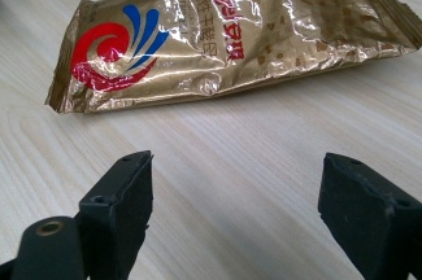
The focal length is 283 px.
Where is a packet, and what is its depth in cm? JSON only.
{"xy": [226, 45], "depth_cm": 15.5}
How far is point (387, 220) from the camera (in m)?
0.065
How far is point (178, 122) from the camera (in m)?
0.159
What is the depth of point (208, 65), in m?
0.155
